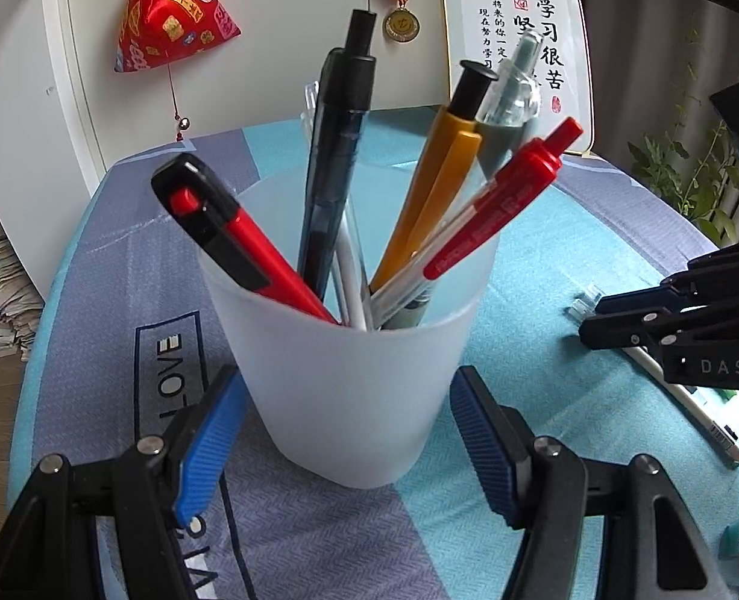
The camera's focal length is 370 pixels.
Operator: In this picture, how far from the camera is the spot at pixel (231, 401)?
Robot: About 9.8 centimetres
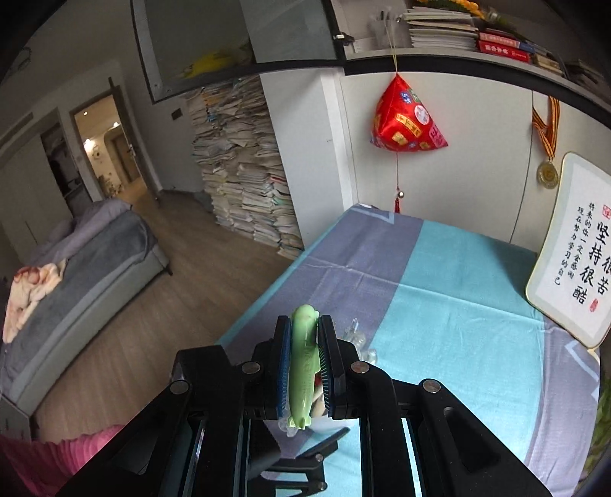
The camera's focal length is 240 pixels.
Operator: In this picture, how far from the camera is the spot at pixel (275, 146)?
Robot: About 85.1 centimetres
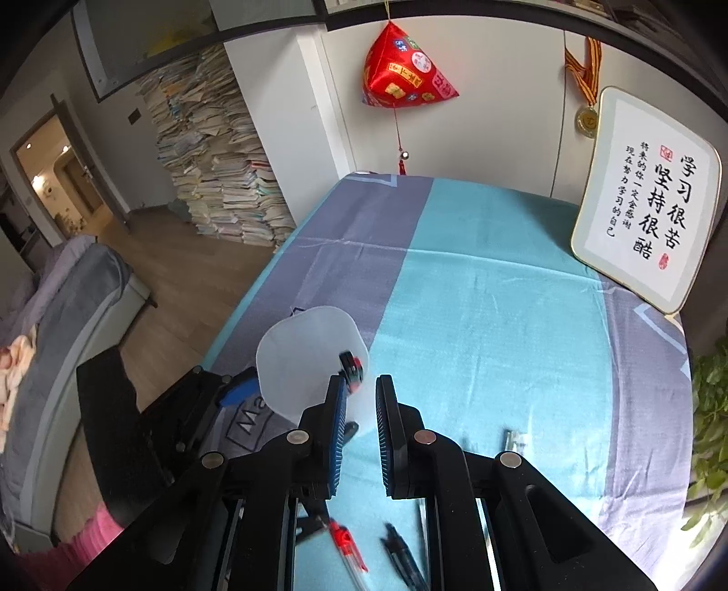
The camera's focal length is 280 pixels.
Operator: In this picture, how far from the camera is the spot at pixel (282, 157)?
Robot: About 69.2 centimetres
